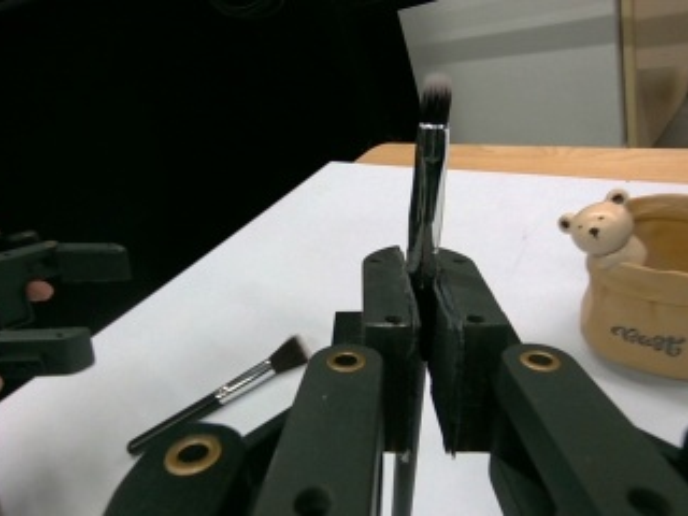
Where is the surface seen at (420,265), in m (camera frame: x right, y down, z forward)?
(0.017, 0.002, 0.100)

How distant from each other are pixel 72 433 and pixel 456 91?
1.602m

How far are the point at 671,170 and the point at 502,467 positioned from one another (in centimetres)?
45.0

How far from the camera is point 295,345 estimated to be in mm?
359

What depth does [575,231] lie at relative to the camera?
0.730ft

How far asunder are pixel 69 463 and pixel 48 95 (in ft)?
3.240

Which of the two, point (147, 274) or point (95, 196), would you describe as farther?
point (147, 274)

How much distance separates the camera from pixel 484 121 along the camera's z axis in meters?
1.660

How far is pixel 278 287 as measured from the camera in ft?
1.522

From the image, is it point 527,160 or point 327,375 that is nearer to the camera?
point 327,375

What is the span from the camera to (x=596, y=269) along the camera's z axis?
0.229 meters

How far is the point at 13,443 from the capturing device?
1.352ft

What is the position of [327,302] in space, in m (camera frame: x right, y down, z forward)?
(-0.013, 0.039, 0.412)

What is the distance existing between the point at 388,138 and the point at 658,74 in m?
0.891

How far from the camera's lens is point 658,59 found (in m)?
1.218

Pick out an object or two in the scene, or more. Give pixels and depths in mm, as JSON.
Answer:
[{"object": "upright brush", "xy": [431, 162], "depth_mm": 91}, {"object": "tan bear pot", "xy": [678, 284], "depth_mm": 200}]

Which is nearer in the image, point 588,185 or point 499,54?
point 588,185

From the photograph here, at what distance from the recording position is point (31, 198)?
42.42 inches
